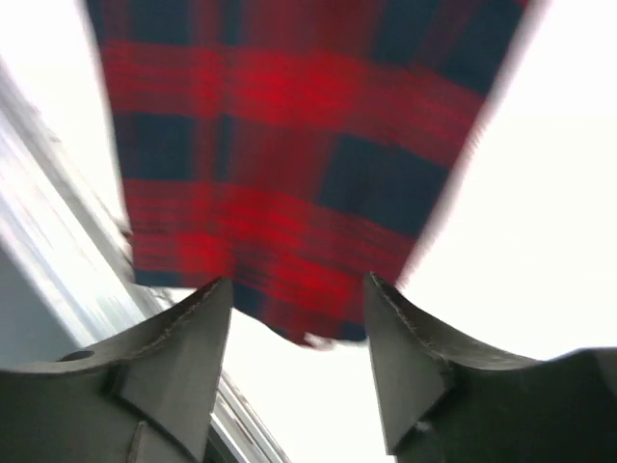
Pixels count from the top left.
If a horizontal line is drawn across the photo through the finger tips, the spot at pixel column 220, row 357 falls below it.
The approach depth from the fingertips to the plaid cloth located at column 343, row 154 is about 8.9 centimeters.
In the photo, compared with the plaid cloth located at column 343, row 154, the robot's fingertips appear lower.
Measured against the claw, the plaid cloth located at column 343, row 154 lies right.
